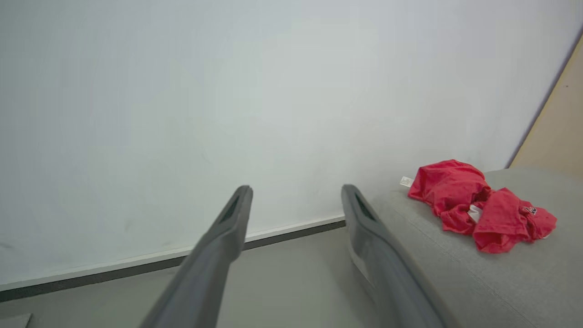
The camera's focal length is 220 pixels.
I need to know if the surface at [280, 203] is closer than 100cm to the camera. yep
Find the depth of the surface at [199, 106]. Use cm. Close to 52.6cm.
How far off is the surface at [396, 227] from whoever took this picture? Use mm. About 553mm.
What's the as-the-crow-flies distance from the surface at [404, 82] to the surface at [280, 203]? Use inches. The distance is about 23.3in.
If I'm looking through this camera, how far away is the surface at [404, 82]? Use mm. I'd estimate 740mm.
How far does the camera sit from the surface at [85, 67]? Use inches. I'd say 16.0in.
